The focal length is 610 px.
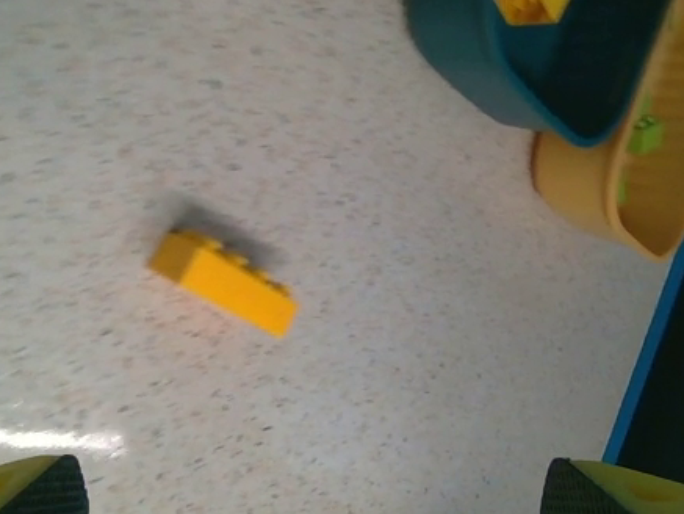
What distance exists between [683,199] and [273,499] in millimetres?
396

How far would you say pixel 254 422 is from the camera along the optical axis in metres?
0.327

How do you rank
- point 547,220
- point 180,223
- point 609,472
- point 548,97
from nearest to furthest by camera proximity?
point 609,472 < point 180,223 < point 548,97 < point 547,220

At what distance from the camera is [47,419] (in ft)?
0.819

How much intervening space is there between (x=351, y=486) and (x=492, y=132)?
9.83 inches

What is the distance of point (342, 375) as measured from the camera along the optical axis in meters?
0.365

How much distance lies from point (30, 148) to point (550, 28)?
1.123 ft

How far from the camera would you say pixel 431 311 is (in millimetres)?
409

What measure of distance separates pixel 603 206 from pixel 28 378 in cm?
34.8

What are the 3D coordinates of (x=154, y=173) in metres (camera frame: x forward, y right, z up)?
(0.258, -0.081, 0.036)

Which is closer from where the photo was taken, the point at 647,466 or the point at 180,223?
the point at 180,223

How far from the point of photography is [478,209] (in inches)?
16.44

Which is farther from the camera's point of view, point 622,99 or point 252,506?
point 622,99

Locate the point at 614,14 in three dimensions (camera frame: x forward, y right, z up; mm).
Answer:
(404, 176, 156)

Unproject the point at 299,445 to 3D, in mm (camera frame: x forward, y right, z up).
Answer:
(355, -25, -111)

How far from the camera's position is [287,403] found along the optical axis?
0.341 meters

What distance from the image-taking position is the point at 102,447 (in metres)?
0.270

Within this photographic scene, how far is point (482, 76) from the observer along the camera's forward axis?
31.4cm

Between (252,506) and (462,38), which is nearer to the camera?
(462,38)

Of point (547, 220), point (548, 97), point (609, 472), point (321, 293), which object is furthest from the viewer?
point (547, 220)

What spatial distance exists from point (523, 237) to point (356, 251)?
17.1 cm

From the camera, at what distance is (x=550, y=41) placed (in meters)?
0.421

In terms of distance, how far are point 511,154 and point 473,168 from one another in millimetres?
42
